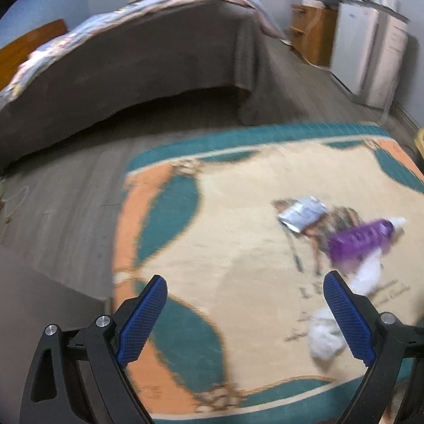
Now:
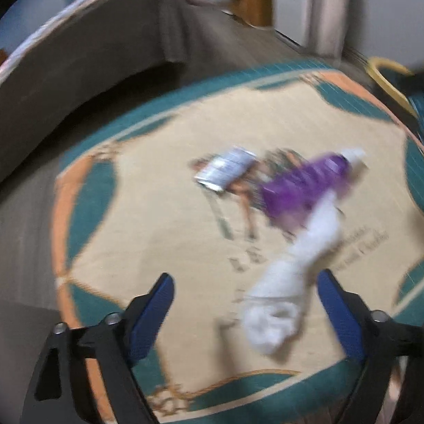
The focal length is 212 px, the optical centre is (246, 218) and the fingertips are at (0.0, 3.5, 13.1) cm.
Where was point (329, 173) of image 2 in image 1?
[380, 235]
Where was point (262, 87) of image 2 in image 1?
[332, 144]
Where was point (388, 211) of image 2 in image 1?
[414, 269]
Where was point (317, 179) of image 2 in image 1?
[371, 238]
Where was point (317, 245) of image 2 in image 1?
[364, 287]
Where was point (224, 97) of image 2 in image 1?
[301, 146]
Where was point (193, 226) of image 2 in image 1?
[272, 255]
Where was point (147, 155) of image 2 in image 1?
[231, 182]
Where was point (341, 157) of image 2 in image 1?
[389, 223]
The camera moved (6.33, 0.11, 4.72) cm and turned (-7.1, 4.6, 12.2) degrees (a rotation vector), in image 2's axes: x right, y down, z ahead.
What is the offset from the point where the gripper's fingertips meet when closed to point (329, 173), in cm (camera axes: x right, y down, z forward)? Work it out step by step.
In image 1: (380, 235)
Lens distortion: too large to triangulate
Estimated depth ≈ 17.4 cm
Right of the camera ≈ 7.3 cm
Down from the camera ≈ -4.0 cm
From the fingertips = (right, down, depth) − fingertips = (7.3, -4.0, 17.4) − (0.0, 3.5, 13.1) = (7.3, -7.5, 4.3) cm
Between the fingers? no
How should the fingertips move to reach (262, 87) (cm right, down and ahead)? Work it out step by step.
In image 1: (332, 144)
Lens distortion: too large to triangulate
Estimated depth ≈ 26.5 cm
Right of the camera ≈ 2.2 cm
Down from the camera ≈ -19.1 cm
From the fingertips = (right, down, depth) − fingertips = (2.2, -19.1, 26.5) − (0.0, 3.5, 13.1) = (2.2, -22.6, 13.4) cm
Between the fingers? no
